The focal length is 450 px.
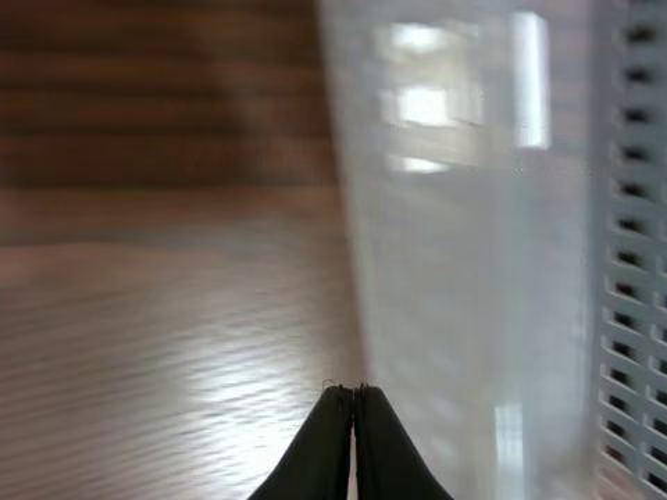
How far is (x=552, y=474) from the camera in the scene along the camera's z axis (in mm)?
210

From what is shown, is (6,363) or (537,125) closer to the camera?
(6,363)

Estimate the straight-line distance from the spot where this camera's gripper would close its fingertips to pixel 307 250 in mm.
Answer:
64

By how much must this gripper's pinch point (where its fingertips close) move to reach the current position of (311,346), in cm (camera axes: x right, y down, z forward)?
(-0.9, -0.1, 6.1)

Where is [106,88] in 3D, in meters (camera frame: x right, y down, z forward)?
(-0.059, -0.042, 0.119)

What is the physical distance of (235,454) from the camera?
15.6cm

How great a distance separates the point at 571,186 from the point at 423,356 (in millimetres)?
91

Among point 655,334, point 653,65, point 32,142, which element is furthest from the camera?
point 655,334

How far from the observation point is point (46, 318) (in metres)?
0.127

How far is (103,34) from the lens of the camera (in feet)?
0.382

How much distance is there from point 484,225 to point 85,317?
134 mm

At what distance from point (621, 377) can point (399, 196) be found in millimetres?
130

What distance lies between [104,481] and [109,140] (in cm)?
10.5

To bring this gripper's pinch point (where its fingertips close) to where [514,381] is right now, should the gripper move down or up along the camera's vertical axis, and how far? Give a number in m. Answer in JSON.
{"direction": "down", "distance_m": 0.022}

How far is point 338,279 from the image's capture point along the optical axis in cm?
15.4

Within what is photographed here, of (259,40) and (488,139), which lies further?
(488,139)

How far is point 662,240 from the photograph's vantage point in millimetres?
159

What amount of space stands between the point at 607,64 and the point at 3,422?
0.748 ft

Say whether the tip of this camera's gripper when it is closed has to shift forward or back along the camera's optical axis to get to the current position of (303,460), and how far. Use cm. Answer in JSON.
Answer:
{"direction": "back", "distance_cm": 3.2}

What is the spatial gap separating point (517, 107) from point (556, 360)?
4.33 inches

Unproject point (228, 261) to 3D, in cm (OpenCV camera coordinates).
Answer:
(-3.2, 0.4, 14.0)

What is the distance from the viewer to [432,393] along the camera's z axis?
0.175 metres

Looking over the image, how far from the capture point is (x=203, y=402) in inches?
5.82

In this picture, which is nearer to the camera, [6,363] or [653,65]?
[6,363]

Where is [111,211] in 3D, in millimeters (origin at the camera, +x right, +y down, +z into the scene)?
(-61, -11, 126)

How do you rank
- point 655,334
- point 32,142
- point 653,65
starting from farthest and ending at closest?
point 655,334, point 653,65, point 32,142

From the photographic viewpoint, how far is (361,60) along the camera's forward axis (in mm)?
139
